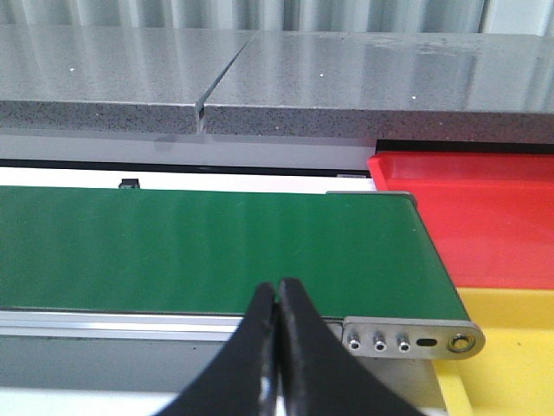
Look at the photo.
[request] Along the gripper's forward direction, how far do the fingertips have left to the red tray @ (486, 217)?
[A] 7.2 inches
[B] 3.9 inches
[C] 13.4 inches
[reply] C
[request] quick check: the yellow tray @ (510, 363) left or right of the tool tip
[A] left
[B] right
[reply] B
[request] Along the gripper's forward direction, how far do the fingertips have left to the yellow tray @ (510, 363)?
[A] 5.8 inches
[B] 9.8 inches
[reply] A
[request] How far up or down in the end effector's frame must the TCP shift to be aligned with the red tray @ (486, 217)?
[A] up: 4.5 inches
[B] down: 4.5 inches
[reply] B
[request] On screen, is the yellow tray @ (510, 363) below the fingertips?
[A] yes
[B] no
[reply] A
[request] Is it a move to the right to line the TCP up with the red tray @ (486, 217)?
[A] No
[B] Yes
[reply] B
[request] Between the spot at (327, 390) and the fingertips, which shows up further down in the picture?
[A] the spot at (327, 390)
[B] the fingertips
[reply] A
